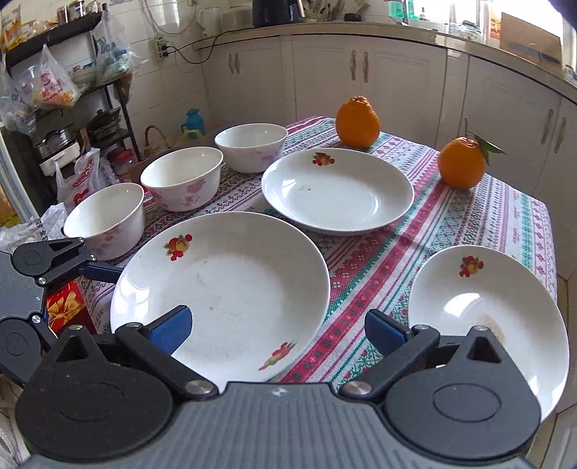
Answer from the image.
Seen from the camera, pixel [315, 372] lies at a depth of 7.1 inches.
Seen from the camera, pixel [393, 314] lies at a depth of 8.3 inches.
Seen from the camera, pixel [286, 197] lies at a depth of 12.8 inches.
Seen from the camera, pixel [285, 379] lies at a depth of 7.0 inches.
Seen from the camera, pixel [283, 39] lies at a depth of 41.8 inches.
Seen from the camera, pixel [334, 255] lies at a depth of 10.5 inches.
